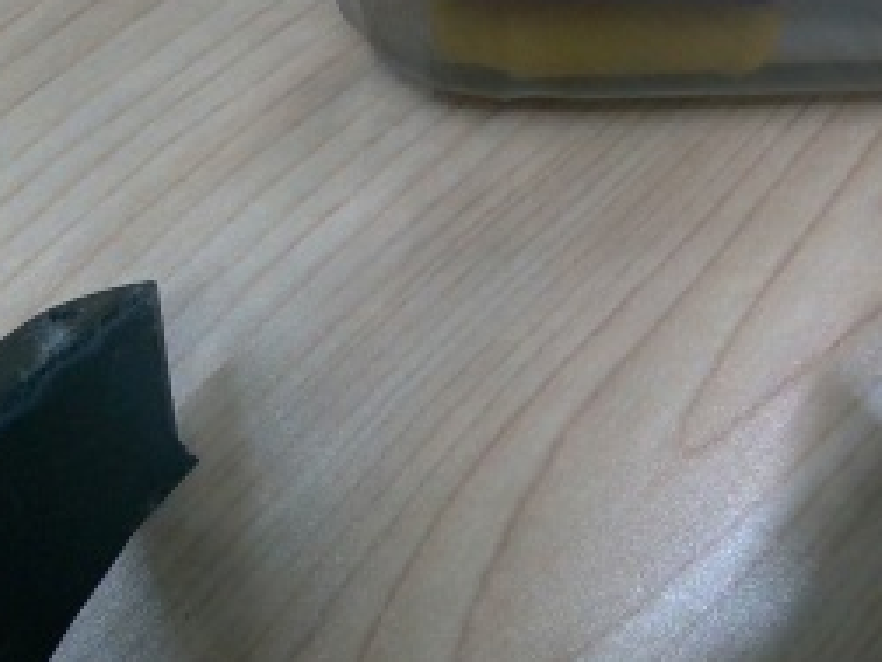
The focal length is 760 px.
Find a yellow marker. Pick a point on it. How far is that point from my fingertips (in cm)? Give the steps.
Where the fingertips would meet: pixel (537, 341), depth ≈ 11.4 cm
Yellow marker: pixel (530, 36), depth ≈ 10.5 cm
Ahead = object depth - fingertip depth = 10.5 - 11.4 = -0.9 cm
Right of the fingertips ≈ -0.2 cm
Down from the fingertips ≈ -4.3 cm
Total distance = √(ahead² + right² + down²) = √((-0.9)² + (-0.2)² + (-4.3)²) = 4.4 cm
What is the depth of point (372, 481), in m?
0.096
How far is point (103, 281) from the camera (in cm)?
10.7
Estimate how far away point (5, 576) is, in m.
0.061
